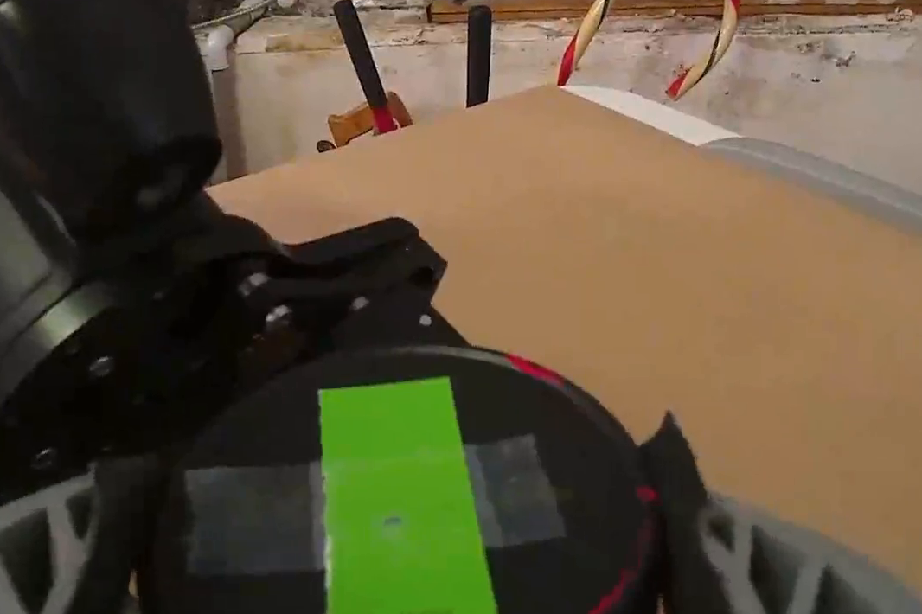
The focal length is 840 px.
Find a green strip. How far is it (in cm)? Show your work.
Location: (410, 572)
Endpoints: (326, 535), (475, 513)
Apparent size = sqrt((475 - 326)^2 + (535 - 513)^2) = 151 px
True size ≈ 1.9 cm
Depth = focal length * true size / apparent size = 840 * 1.9 / 151 = 10.6 cm
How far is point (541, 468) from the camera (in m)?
0.111
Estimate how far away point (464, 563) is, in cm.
9.9
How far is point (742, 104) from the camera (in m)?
1.217
